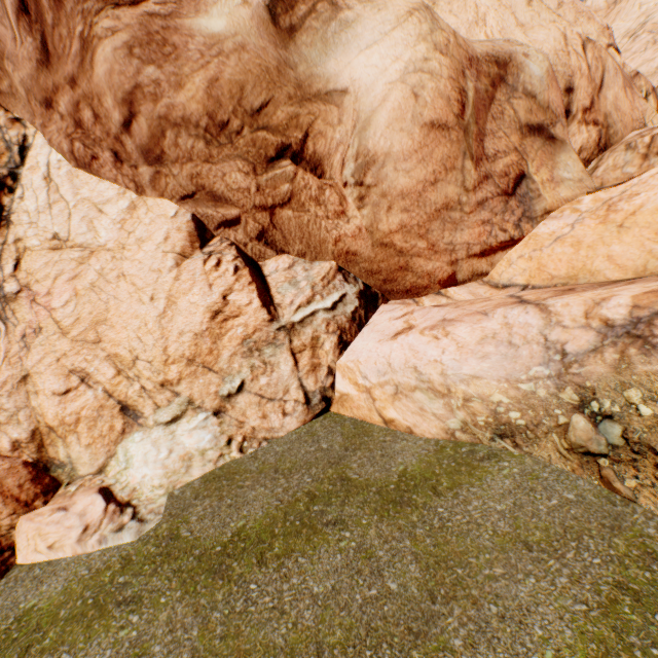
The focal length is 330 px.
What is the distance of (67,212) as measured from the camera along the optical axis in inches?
366

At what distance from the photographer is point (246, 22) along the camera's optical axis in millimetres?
8000

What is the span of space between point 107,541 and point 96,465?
7.29ft

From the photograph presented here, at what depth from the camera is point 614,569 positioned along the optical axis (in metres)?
4.02

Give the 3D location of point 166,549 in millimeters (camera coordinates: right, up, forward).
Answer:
(-2575, -3485, 5199)

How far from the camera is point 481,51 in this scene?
8.90m

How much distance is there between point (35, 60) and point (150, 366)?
860 cm

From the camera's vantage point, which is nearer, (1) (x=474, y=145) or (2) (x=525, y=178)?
(1) (x=474, y=145)

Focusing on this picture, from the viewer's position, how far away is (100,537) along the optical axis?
5438 mm

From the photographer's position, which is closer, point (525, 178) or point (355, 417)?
point (355, 417)

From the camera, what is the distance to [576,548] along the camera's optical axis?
14.2 ft

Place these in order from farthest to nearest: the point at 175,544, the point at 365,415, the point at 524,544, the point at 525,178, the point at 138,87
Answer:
the point at 525,178 → the point at 138,87 → the point at 365,415 → the point at 175,544 → the point at 524,544

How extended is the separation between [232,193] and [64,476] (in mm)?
7632

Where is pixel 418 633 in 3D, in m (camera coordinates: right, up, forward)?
(1.04, -3.54, 3.82)

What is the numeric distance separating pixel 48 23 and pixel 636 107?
1887cm

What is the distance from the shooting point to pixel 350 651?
12.3ft

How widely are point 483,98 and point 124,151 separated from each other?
9.88m

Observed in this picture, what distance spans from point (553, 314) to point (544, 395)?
153 cm

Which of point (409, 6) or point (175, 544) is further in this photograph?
point (409, 6)

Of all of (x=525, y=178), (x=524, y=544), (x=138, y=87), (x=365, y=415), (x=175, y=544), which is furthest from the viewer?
(x=525, y=178)

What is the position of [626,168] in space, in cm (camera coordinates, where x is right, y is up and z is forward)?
(874, 473, 966)

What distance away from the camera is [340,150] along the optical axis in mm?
8469

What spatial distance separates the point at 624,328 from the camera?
477cm
